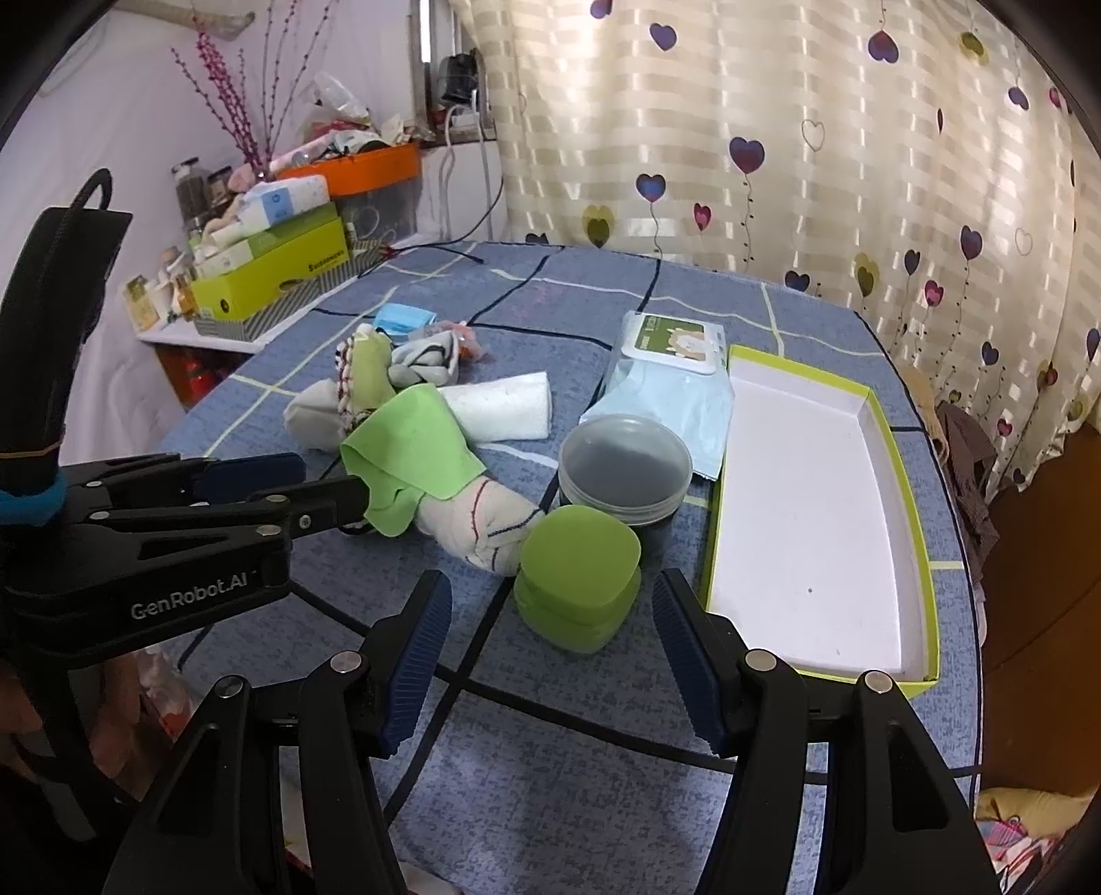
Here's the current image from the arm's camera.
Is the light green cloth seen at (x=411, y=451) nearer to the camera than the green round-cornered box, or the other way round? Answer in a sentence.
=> The green round-cornered box is closer to the camera.
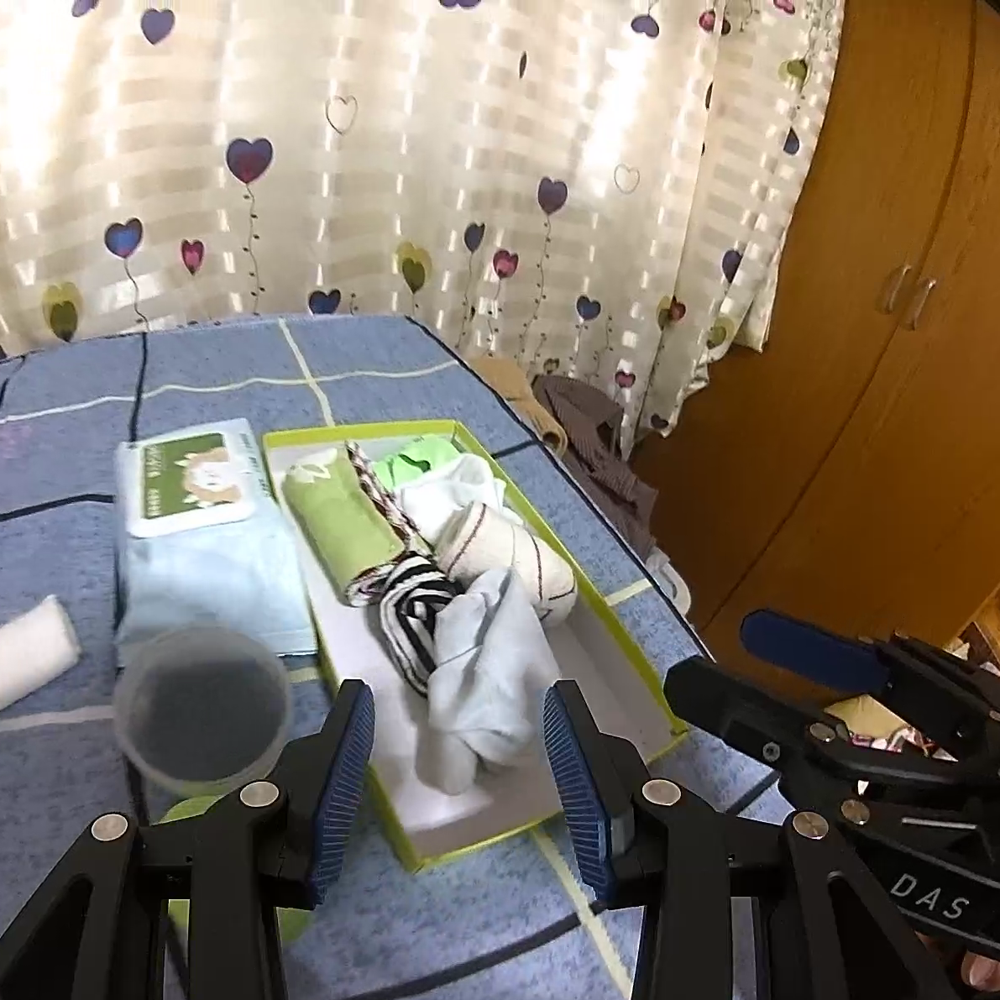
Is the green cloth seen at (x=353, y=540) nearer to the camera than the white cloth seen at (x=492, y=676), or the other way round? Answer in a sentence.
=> The white cloth is closer to the camera.
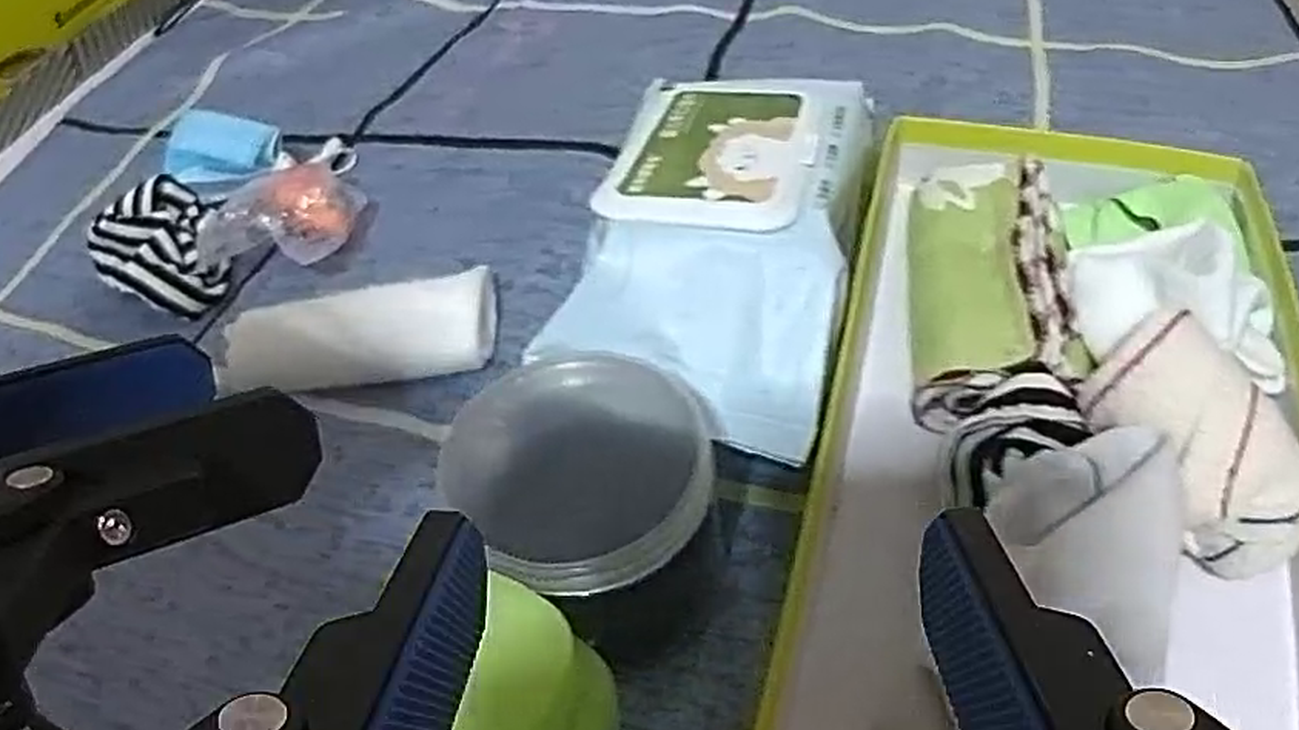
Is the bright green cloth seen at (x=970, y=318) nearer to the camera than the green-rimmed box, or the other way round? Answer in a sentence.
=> The green-rimmed box is closer to the camera.
